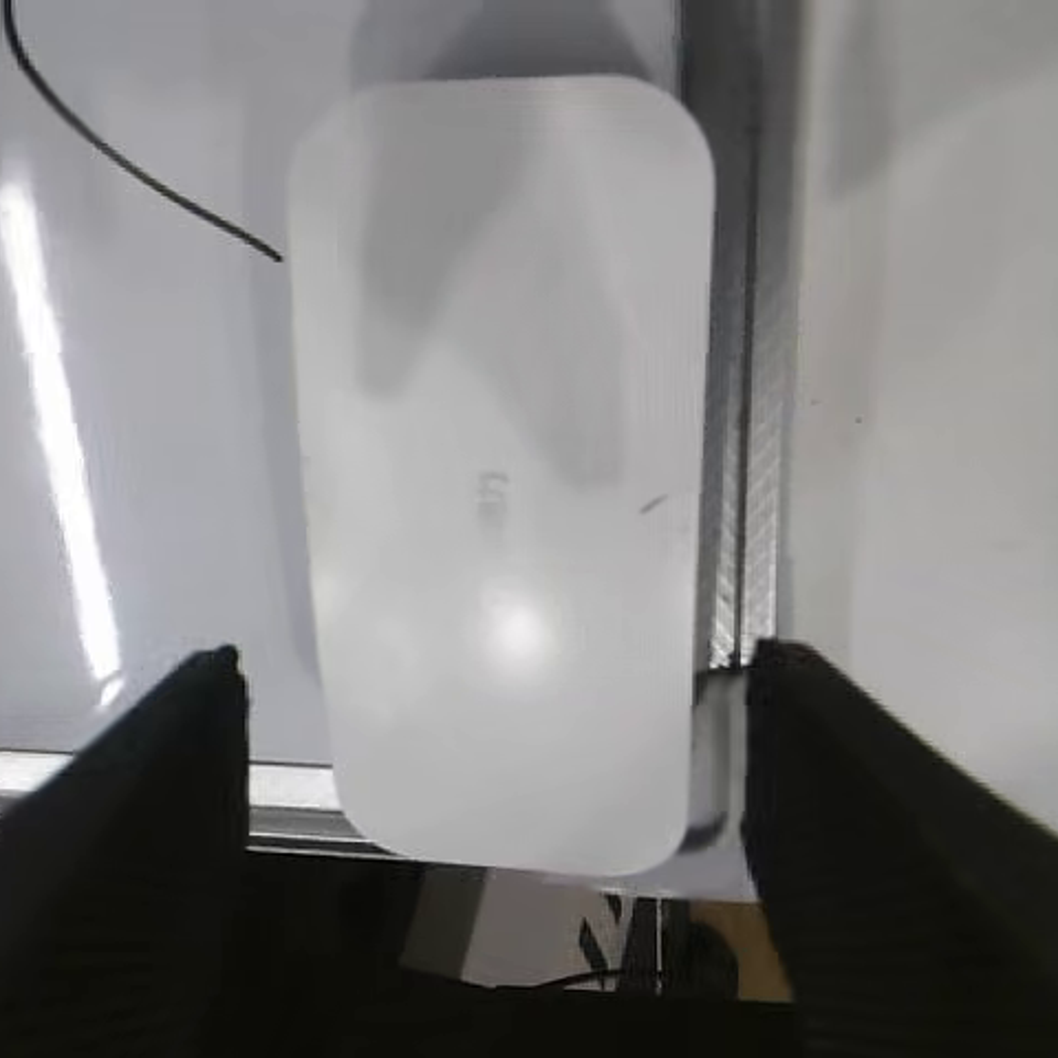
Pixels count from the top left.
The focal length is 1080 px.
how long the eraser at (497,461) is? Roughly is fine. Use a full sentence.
Tip to tip, the eraser at (497,461) measures about 5 in.
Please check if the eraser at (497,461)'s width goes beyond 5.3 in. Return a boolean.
False
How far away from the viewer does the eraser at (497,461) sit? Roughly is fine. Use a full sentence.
From the lens, the eraser at (497,461) is about 7 in away.
